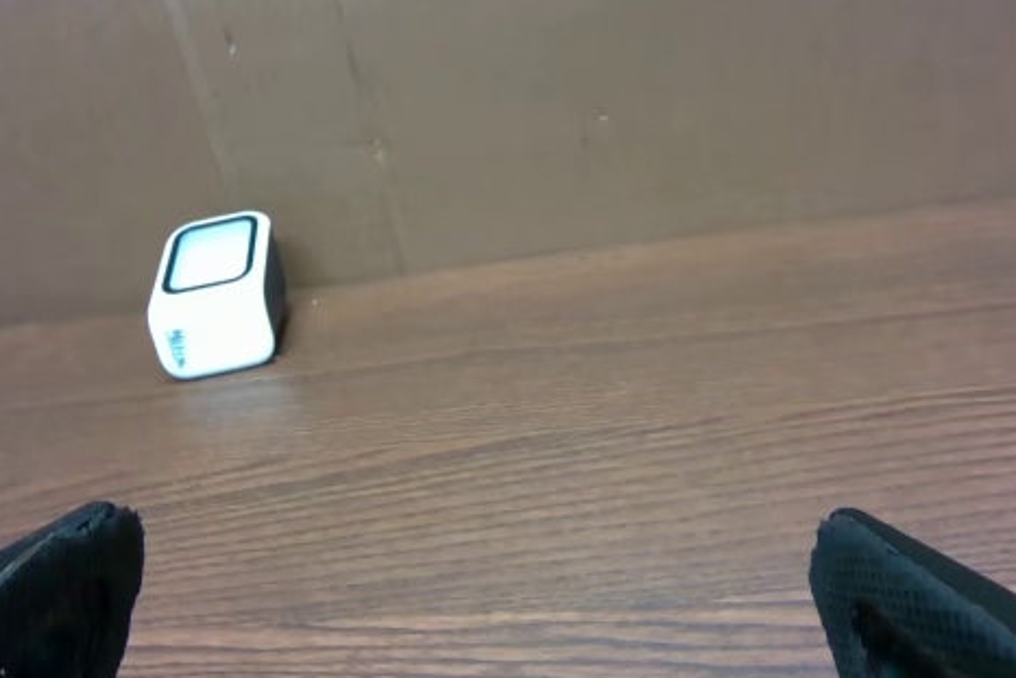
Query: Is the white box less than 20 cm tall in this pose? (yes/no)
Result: yes
